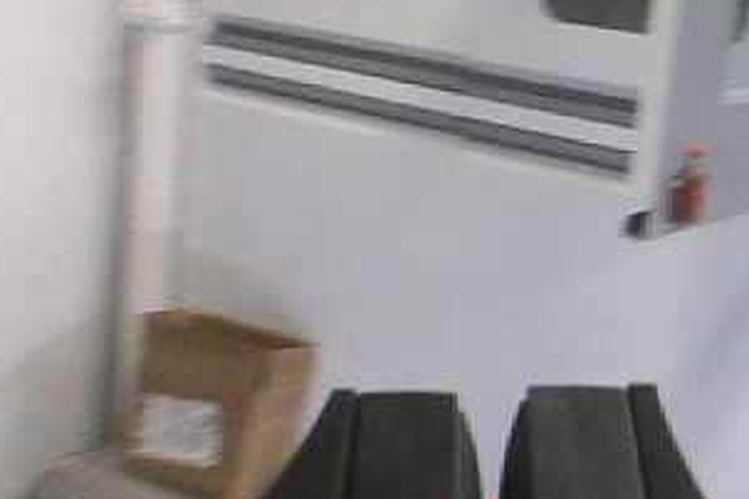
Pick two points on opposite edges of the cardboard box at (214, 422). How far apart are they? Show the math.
True span ≈ 23.2 cm
Edge pixels: (200, 498), (233, 321)
Apparent span = √((233 − 200)² + (498 − 321)²) = 180 px
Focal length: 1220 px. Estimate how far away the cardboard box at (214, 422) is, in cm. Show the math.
Depth = focal length × true span / apparent span = 1220 × 23.2 / 180 = 157.2 cm
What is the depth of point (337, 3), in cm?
149.9
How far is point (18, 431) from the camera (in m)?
1.77
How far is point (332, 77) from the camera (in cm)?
152.0
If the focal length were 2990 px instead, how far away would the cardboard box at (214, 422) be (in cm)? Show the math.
Depth = focal length × true span / apparent span = 2990 × 23.2 / 180 = 385.4 cm
